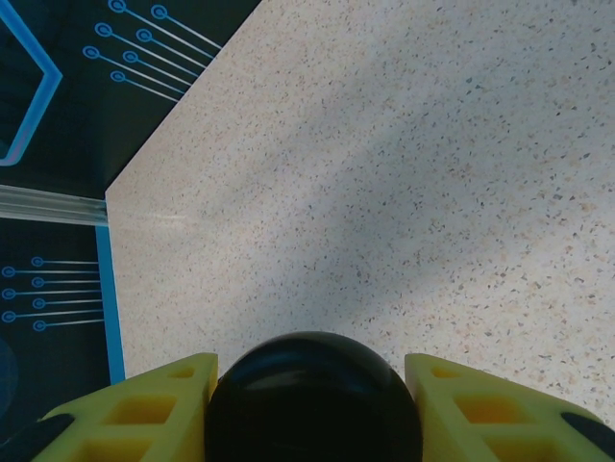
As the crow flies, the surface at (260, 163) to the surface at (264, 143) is 0.02 m.
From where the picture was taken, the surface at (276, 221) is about 0.39 m away.
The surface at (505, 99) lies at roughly 0.26 m from the camera.
